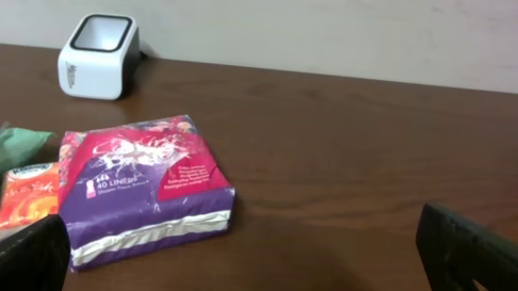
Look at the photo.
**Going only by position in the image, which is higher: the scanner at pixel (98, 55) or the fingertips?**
the scanner at pixel (98, 55)

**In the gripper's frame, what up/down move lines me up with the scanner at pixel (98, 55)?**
4.7 centimetres down

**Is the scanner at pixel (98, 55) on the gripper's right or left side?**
left

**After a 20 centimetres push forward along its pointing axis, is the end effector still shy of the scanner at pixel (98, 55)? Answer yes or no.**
yes

